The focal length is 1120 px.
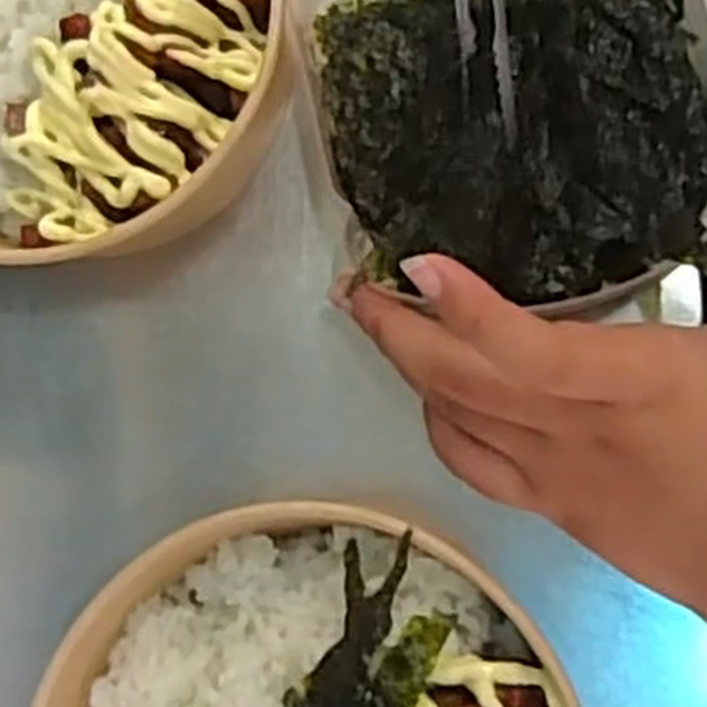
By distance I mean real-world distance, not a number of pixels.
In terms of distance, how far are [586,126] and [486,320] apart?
0.088m

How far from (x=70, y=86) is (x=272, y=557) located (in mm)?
143

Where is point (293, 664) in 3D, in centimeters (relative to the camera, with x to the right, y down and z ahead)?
(-1.5, 8.0, 30.4)

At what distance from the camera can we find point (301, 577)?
32.0cm

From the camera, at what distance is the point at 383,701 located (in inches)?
11.60

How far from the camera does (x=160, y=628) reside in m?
0.318

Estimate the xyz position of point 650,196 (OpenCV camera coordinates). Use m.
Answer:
(0.088, -0.047, 0.325)

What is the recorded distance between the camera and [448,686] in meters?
0.298

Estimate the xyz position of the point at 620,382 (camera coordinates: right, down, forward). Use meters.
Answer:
(0.070, 0.007, 0.289)

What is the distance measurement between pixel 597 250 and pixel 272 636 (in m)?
0.141

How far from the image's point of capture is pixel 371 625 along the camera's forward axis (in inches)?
11.65

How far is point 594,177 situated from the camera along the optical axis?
12.90 inches

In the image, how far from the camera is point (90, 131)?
316 millimetres

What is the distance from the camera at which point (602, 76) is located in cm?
33.0

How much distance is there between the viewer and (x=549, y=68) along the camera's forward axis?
331mm
